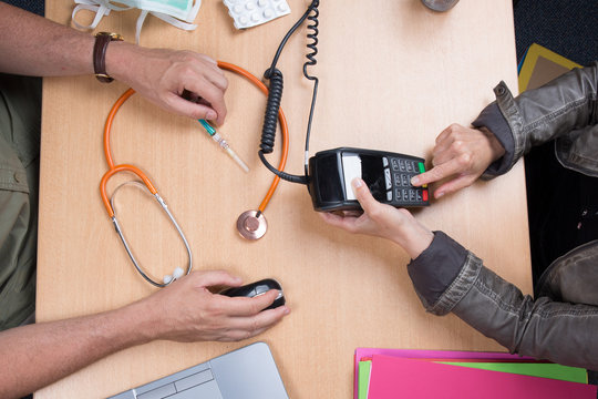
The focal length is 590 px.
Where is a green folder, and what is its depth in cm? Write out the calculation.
Pixel: (531, 369)
Edge pixels: (436, 361), (587, 375)
Size in the image = √((587 − 436)² + (375 − 361)²) = 152 px
True size ≈ 21.9 cm
Distance = focal length × true size ÷ size in the image = 590 × 21.9 ÷ 152 = 85.0 cm
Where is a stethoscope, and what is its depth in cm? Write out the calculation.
Pixel: (244, 221)
Edge pixels: (109, 214), (288, 150)
Size in the image = √((288 − 109)² + (214 − 150)²) = 190 px
True size ≈ 28.0 cm
Distance = focal length × true size ÷ size in the image = 590 × 28.0 ÷ 190 = 86.9 cm
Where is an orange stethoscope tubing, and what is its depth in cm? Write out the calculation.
Pixel: (146, 178)
Edge pixels: (106, 161), (286, 125)
Size in the image = √((286 − 106)² + (161 − 125)²) = 184 px
True size ≈ 26.9 cm
Distance = focal length × true size ÷ size in the image = 590 × 26.9 ÷ 184 = 86.3 cm
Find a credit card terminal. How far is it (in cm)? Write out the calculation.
Pixel: (371, 172)
Edge pixels: (309, 177), (426, 186)
Size in the image = √((426 − 309)² + (186 − 177)²) = 117 px
True size ≈ 16.3 cm
Distance = focal length × true size ÷ size in the image = 590 × 16.3 ÷ 117 = 82.2 cm
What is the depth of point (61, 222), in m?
0.876
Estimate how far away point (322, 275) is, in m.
0.870
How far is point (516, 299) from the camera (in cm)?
84.0
